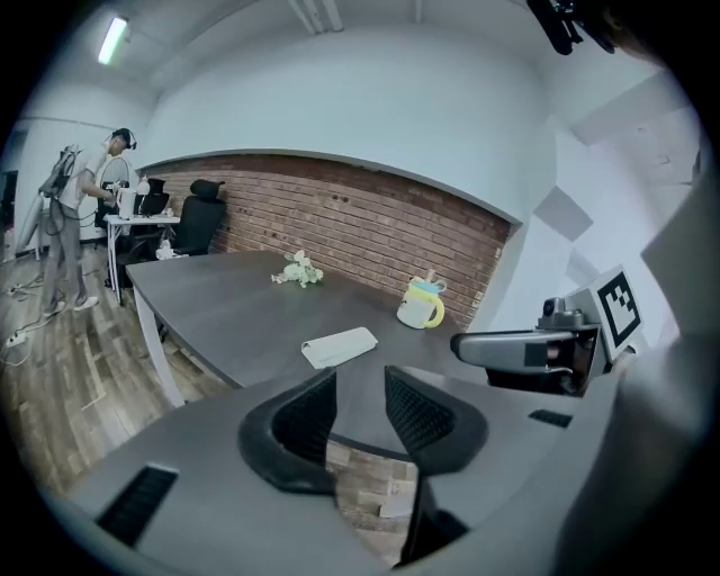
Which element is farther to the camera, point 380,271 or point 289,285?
point 380,271

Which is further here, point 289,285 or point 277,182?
point 277,182

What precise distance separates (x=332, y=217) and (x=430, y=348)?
928mm

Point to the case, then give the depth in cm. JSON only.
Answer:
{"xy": [339, 345], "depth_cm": 32.3}

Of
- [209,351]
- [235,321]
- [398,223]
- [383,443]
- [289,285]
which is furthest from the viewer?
[398,223]

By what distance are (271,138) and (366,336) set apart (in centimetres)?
136.0

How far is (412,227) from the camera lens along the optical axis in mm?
973

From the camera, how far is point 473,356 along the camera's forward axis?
119 mm

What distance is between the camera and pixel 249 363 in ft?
0.771

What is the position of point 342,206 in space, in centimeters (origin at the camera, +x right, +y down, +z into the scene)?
(-11.8, -50.7, 101.0)

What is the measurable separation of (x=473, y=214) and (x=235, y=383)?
4.134ft

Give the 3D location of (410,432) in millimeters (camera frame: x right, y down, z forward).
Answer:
(28, 83, 77)

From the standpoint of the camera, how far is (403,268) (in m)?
1.034

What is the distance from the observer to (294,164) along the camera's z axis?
992mm

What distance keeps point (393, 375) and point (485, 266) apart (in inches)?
45.74

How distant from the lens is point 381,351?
0.397 metres

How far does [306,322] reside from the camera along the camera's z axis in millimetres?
415

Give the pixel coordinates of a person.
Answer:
[66, 224]

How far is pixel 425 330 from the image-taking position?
597mm
